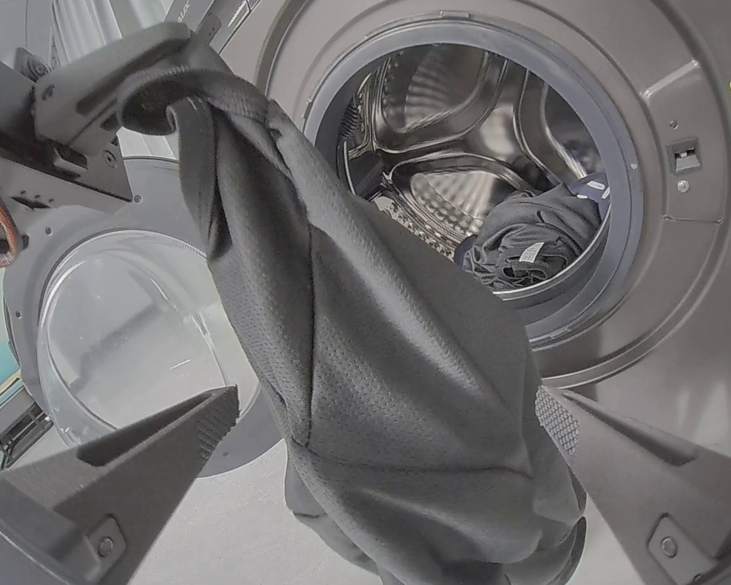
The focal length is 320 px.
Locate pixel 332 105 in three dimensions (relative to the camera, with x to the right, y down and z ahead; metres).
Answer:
(-0.032, -0.169, 0.259)

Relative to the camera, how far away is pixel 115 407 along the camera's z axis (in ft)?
1.189

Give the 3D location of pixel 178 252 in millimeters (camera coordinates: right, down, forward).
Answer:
(-216, -39, 339)

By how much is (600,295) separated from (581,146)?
0.293 metres

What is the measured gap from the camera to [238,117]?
9.1 centimetres

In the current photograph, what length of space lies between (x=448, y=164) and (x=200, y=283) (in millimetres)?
443

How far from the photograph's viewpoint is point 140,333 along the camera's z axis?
0.345m

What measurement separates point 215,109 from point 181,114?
1.2 cm

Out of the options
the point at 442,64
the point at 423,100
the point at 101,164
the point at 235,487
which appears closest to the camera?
the point at 101,164

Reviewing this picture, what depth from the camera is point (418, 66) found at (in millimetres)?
451

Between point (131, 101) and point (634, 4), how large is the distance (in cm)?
25.4

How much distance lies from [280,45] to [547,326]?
37.1cm

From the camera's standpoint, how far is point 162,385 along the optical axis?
369 mm

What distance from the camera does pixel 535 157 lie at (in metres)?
0.421

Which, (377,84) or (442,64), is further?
(377,84)

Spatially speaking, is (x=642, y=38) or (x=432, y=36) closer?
(x=642, y=38)

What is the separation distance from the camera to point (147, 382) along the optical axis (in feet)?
1.196

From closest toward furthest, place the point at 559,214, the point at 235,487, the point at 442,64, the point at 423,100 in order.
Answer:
the point at 559,214 < the point at 442,64 < the point at 423,100 < the point at 235,487

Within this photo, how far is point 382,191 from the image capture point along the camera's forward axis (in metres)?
0.630

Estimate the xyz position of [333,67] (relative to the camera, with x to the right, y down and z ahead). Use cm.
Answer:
(-2.9, -18.7, 22.5)

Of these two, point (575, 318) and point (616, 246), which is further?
point (575, 318)

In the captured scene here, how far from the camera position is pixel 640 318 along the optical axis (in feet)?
0.720

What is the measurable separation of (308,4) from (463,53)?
30.7cm
